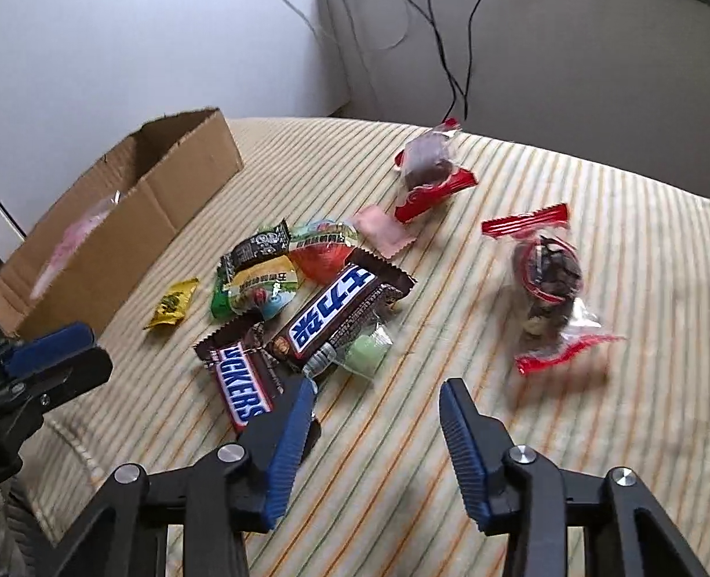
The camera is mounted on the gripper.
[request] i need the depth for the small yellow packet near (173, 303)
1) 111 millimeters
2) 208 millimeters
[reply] 2)
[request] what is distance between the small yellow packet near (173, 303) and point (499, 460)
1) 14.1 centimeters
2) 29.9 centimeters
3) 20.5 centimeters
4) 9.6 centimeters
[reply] 3)
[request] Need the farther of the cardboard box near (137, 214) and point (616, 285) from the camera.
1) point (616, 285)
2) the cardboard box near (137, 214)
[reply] 2)
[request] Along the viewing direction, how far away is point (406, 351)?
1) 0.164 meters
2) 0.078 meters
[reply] 1)
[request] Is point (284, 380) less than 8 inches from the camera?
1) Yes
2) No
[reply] 1)
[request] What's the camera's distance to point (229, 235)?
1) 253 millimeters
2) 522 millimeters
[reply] 1)
